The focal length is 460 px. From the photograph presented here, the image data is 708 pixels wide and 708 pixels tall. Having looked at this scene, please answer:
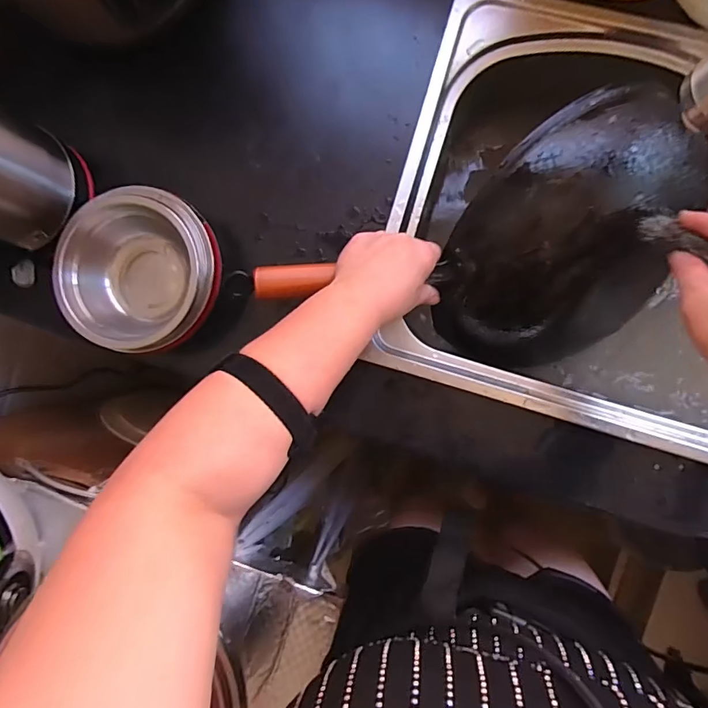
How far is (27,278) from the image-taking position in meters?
0.52

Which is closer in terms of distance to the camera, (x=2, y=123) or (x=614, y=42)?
(x=2, y=123)

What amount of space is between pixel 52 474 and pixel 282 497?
298 millimetres

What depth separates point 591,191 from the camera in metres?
0.40

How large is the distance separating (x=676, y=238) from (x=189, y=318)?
1.506 ft

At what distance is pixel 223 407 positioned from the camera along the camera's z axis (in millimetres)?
303

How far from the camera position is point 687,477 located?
478mm

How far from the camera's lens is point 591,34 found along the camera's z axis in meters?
0.50

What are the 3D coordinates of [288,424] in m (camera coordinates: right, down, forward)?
(-0.047, 0.050, 0.328)

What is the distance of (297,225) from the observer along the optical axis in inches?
20.89

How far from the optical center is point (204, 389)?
31.7 centimetres

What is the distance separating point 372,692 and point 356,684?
0.037ft

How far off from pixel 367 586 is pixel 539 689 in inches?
11.91

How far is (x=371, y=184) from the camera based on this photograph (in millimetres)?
518

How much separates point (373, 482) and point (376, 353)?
386 mm

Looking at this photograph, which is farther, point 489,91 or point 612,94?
point 489,91

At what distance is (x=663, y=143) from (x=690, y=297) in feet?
0.48

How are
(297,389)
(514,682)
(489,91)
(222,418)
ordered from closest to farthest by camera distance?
(514,682) → (222,418) → (297,389) → (489,91)

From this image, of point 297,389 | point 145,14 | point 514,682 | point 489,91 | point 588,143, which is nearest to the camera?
point 514,682

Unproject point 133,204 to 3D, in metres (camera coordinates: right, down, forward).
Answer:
(-0.219, -0.148, 0.458)

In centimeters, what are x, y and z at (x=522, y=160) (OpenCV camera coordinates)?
(15.2, -17.5, 41.6)

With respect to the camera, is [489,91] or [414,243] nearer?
[414,243]

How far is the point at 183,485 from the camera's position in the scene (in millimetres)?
267
